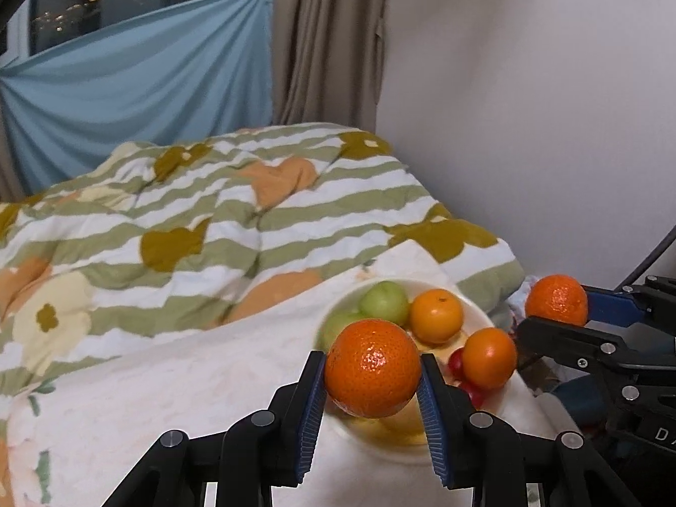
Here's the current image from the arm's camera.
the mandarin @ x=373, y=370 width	3 centimetres.
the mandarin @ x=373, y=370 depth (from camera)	9 centimetres.
